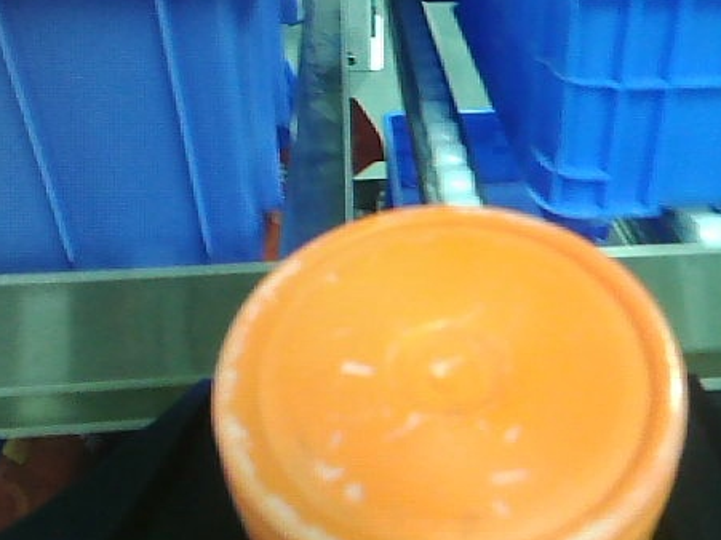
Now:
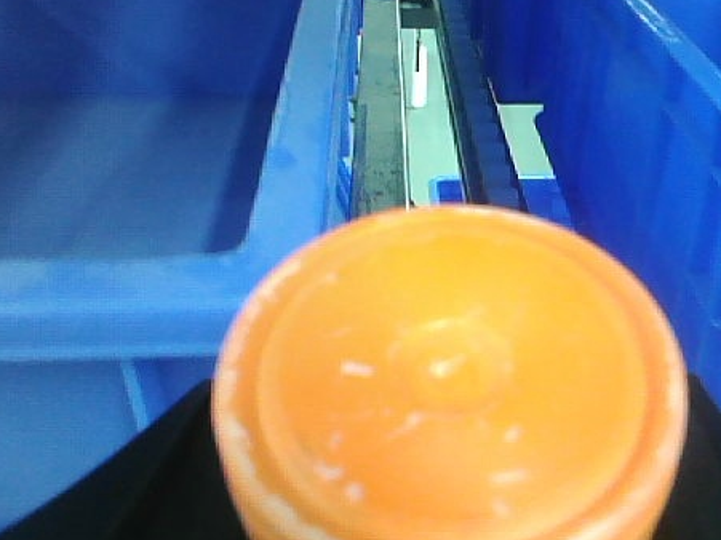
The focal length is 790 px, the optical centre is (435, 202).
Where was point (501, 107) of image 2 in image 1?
[427, 6]
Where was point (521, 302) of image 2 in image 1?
moved
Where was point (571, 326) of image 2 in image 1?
moved
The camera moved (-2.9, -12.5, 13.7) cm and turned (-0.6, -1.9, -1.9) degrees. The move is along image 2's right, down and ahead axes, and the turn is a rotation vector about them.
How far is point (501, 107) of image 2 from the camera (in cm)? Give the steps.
Same point in image 1: (427, 6)
Lens distortion: small
With the camera's turn undone = (427, 6) rotated by (0.6, 1.9, 1.9) degrees = (460, -3)
Shift in y = -3 − 107 = -110 px
Pixels from centre = -3 − 202 = -205 px
Depth = (focal length × move down − pixels from centre × move ahead) ÷ shift = (790 × (-12.5) − (-205) × 13.7) ÷ (-110) = (-9875 − (-2808.5)) ÷ (-110) = -7066.5 ÷ (-110) = 64.2 cm
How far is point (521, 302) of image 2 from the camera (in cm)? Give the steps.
Same point in image 1: it moved, so can't triangulate
Depth ≈ 9.1 cm
